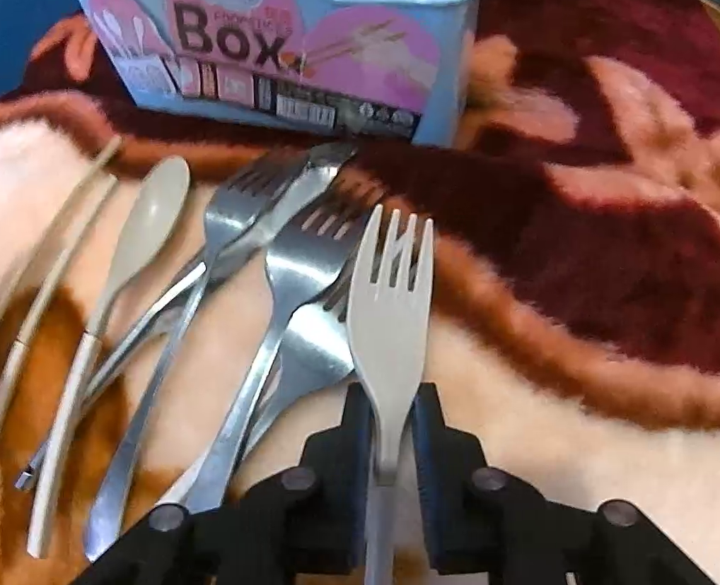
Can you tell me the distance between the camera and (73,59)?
0.254 meters

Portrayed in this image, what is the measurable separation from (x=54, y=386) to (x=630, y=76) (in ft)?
1.030

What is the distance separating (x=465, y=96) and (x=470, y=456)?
0.165m

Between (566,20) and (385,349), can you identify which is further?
(566,20)

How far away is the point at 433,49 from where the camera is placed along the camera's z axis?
13.1 centimetres

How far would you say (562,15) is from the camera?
20.9cm

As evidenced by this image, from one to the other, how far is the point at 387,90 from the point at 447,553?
150mm

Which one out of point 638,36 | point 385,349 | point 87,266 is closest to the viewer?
point 385,349

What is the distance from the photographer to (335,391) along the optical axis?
0.434 feet

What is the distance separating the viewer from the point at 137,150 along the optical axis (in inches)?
7.35

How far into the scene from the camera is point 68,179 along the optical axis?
0.610ft

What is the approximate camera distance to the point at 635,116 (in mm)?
172

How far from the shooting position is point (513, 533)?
0.205 feet

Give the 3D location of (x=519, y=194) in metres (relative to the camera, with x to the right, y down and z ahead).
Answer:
(0.060, -0.037, 0.153)

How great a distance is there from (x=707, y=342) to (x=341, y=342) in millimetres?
134

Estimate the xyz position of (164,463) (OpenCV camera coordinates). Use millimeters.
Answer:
(-66, 57, 127)

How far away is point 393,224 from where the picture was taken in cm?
14.3

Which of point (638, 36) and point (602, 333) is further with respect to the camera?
point (638, 36)

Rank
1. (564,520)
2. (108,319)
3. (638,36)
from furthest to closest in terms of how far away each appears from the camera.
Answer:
1. (638,36)
2. (108,319)
3. (564,520)

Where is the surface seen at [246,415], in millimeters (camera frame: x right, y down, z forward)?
(-35, 38, 128)

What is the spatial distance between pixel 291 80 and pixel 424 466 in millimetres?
148

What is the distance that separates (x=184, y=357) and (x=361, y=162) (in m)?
0.101

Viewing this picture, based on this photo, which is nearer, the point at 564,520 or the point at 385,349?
the point at 564,520
